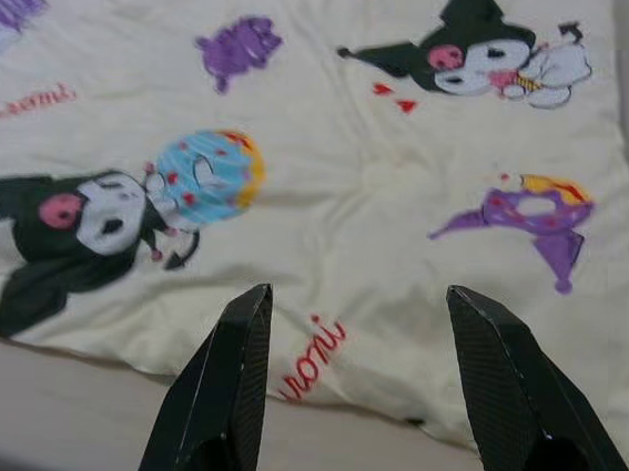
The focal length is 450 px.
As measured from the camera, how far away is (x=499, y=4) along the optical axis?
0.56m

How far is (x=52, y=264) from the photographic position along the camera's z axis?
0.44m

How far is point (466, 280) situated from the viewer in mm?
371

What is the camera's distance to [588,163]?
417 mm

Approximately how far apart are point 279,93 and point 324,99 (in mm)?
55

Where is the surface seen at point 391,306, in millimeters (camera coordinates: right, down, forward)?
(64, 60, 377)

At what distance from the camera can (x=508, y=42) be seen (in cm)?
52.8

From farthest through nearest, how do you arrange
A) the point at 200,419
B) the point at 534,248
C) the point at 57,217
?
the point at 57,217 > the point at 534,248 > the point at 200,419

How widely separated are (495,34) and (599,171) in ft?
0.74

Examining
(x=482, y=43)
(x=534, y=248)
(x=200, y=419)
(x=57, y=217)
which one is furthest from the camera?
(x=482, y=43)

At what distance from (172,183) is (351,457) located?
0.31 meters

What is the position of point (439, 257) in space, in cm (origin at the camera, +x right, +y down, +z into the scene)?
(10.9, 1.9, 38.9)

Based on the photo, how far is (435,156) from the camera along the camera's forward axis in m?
0.46

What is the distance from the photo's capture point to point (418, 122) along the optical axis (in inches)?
19.12

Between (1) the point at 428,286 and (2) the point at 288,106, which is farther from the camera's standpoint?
(2) the point at 288,106

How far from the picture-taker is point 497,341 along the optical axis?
84 millimetres

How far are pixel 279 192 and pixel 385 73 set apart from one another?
0.20m

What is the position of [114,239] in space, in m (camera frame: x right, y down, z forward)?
(-0.190, 0.004, 0.436)

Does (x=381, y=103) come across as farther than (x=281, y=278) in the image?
Yes

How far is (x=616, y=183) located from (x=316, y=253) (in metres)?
0.28

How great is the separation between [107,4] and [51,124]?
0.22 m

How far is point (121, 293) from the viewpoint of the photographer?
1.381ft

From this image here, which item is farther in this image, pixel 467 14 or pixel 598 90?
pixel 467 14
